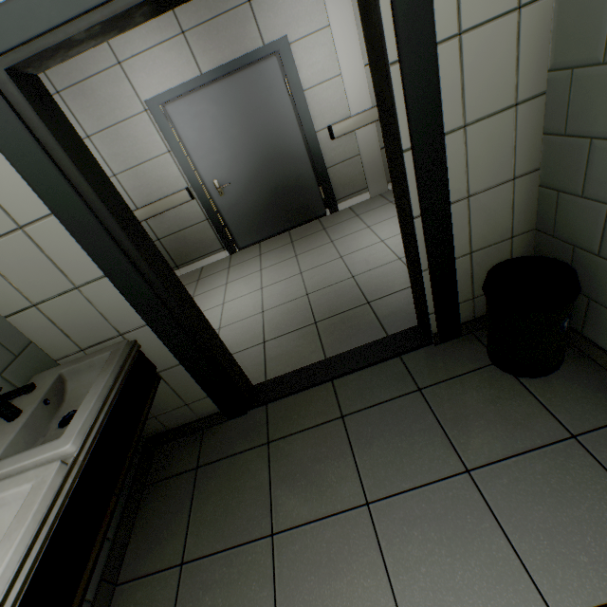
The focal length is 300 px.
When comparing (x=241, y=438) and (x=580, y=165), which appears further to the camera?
(x=241, y=438)

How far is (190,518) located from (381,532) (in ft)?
3.53

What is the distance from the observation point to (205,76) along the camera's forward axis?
3631 mm

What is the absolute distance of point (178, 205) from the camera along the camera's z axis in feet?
14.3

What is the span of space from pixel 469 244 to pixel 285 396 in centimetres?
153

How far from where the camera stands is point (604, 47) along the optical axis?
1069 millimetres

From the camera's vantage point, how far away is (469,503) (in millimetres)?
1339

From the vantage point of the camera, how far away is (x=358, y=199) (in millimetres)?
4676

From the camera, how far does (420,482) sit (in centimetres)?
147

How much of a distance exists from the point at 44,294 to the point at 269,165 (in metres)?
3.42

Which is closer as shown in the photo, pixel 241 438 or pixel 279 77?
pixel 241 438

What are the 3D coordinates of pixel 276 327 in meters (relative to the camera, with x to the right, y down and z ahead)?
(-0.26, 0.23, 2.88)

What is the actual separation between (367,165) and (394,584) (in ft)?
14.8

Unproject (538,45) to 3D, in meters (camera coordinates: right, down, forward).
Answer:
(0.96, -1.06, 1.25)

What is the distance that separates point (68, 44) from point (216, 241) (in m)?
3.69

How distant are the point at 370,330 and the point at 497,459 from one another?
1.17 m

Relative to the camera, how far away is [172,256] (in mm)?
4777

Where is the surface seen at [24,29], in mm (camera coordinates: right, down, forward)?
(-930, -911, 1011)

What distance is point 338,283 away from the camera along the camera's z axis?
3.11 metres

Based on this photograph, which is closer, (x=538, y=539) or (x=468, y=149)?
(x=538, y=539)

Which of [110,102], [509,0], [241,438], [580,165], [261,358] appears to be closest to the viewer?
[509,0]

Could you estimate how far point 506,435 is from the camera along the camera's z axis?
1.49 meters

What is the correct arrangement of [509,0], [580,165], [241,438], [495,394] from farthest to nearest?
[241,438], [495,394], [580,165], [509,0]
